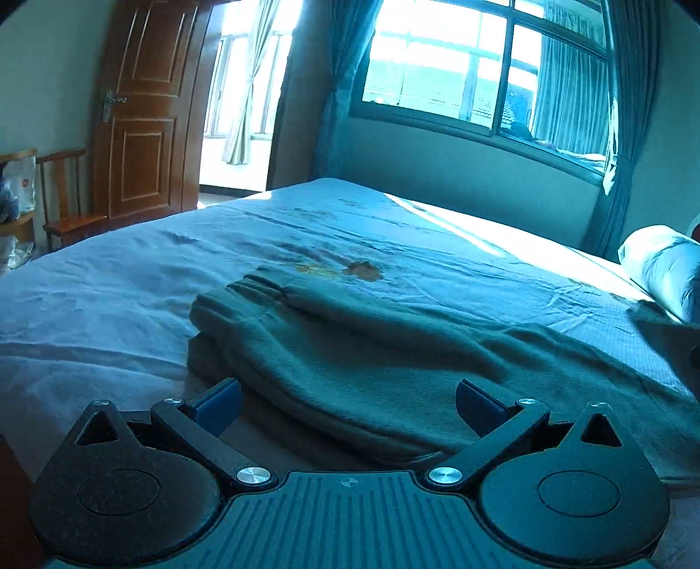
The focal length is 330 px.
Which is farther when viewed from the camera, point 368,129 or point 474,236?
point 368,129

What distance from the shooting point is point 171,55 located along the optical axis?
1.378m

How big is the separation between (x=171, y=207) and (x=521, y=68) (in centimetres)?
264.1

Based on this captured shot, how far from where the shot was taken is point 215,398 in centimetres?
10.7

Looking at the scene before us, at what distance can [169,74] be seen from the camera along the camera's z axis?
1457 mm

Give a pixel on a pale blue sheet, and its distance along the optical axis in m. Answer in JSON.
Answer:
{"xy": [110, 298], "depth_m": 0.264}

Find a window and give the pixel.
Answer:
(473, 66)

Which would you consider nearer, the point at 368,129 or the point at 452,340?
the point at 452,340

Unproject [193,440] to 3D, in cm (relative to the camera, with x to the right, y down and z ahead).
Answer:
(-3.9, 3.4, 7.1)

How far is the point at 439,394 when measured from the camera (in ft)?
0.729

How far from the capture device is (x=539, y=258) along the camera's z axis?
2.489 feet

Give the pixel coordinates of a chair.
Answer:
(66,193)

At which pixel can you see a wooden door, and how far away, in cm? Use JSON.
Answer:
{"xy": [140, 114], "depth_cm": 141.2}

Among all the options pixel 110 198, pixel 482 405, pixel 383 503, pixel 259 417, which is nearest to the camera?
pixel 383 503

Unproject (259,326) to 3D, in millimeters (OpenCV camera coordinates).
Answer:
(-60, 15, 212)

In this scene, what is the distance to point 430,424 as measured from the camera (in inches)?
7.81

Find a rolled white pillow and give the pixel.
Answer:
[665,267]

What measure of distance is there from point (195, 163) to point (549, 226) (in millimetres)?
2385

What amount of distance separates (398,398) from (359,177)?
1.653 metres

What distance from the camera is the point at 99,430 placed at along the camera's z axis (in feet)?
0.227

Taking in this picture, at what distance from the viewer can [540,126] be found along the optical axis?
173.8 centimetres

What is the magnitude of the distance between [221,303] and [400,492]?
0.635 feet
